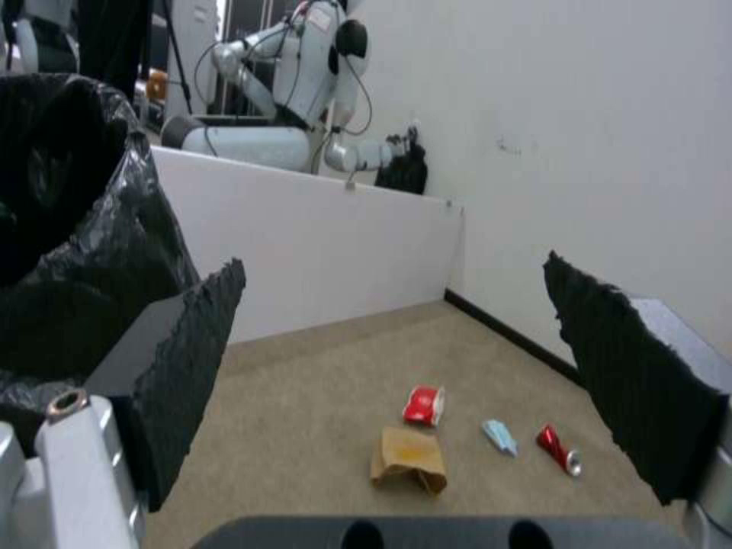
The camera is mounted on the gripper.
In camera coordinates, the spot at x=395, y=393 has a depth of 1.13 m.
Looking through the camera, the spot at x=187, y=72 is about 2.82 m away.
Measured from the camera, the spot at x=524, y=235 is 1.74 m away.
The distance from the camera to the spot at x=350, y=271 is 1.38 m.
